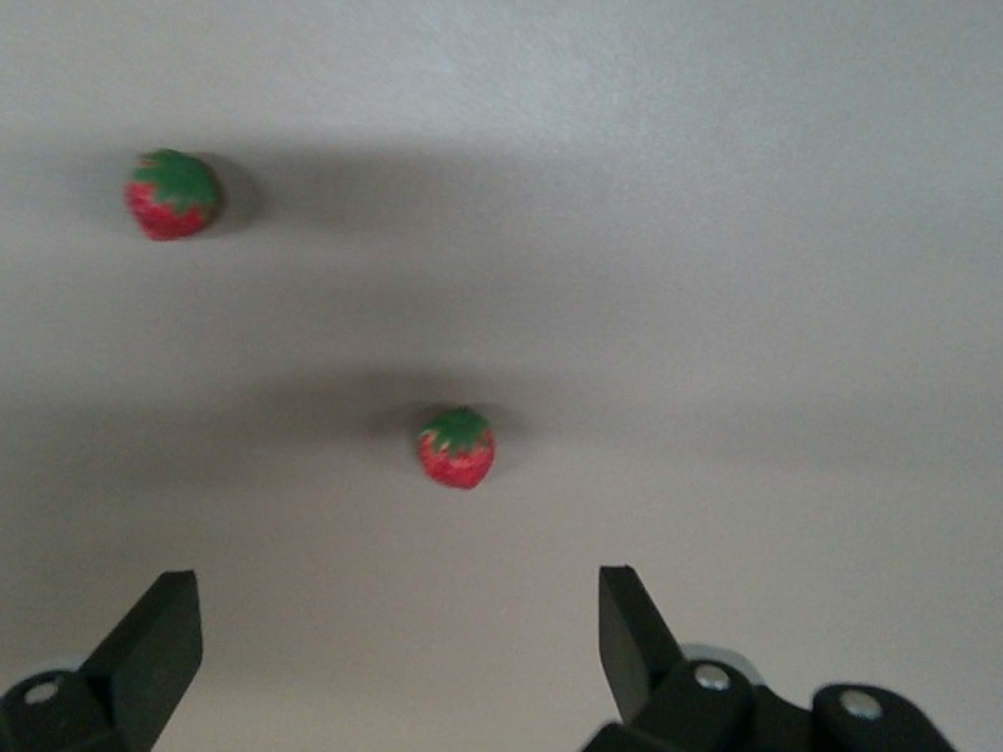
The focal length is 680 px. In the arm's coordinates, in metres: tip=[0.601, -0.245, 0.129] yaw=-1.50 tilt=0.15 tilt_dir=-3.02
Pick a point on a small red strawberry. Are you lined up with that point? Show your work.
Small red strawberry: pixel (454, 443)
Where the gripper would land: (414, 389)
Error right in the image ≈ 0.017 m
Error up in the image ≈ -0.019 m
Image right, in the arm's axes = (cos(yaw), sin(yaw)) = (cos(-1.50), sin(-1.50)) = (0.071, -0.997)
Image up, in the arm's axes = (-sin(yaw), cos(yaw)) = (0.997, 0.071)
Move = error right × image right + error up × image up = 0.017 × (0.071, -0.997) + (-0.019) × (0.997, 0.071) = (-0.018, -0.018) m
New position = tip + move = (0.601, -0.245) + (-0.018, -0.018) = (0.583, -0.263) m
Distance to move = √((-0.018)² + (-0.018)²) = 0.025 m
Lined up (within 0.02 m)? 0.025 ≥ 0.02, so no
